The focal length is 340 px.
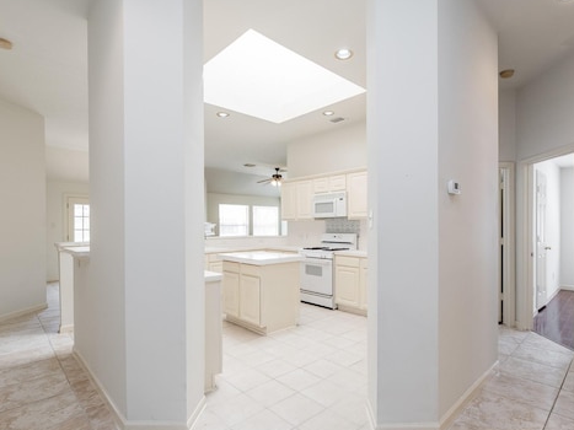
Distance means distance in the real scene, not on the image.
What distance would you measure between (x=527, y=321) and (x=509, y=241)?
91 centimetres

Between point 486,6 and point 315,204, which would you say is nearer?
point 486,6

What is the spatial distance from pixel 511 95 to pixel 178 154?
3.79m

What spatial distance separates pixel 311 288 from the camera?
199 inches

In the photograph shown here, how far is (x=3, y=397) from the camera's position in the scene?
7.96 feet

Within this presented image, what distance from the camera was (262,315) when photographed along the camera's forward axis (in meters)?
3.61

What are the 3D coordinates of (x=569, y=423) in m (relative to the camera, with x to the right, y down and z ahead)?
(1.71, 1.26, 1.90)

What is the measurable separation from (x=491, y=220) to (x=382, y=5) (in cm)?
175

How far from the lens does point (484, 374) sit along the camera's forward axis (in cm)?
241

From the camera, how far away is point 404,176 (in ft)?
6.07

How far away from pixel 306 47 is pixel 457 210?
6.39 ft

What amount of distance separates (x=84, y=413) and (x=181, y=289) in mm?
1119

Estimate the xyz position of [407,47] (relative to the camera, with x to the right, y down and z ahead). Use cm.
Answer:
(67, -92, 187)

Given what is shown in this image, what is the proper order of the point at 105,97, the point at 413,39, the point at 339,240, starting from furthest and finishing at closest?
the point at 339,240, the point at 105,97, the point at 413,39

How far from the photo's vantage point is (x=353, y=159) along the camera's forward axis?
531 centimetres

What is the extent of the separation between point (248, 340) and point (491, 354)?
2217mm

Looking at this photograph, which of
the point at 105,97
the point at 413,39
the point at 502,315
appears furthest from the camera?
the point at 502,315

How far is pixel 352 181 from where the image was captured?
16.1ft

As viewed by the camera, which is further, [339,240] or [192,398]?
[339,240]

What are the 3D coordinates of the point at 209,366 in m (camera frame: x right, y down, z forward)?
(-0.55, 1.09, 2.41)

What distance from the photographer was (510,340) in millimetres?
3297

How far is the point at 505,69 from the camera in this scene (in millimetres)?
3300

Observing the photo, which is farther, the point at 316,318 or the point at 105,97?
the point at 316,318
